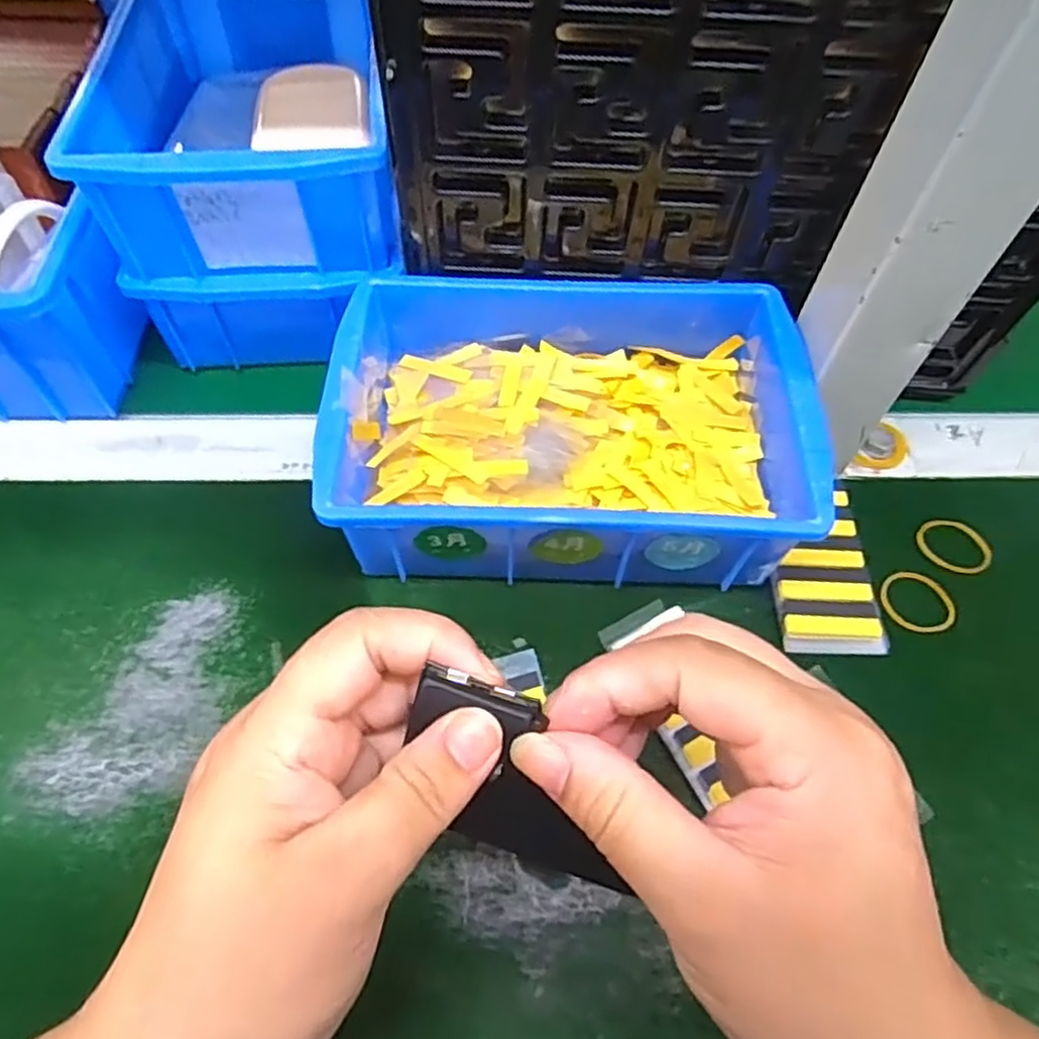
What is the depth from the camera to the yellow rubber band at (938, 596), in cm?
31.2
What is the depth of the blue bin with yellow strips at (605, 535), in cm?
31.9
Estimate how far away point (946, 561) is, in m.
0.325
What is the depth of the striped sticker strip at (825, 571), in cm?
31.8
